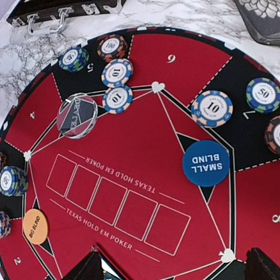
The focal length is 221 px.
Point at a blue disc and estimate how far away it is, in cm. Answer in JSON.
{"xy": [206, 162], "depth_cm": 22.4}
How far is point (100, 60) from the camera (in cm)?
28.3
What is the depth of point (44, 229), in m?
0.240
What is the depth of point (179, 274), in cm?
20.6
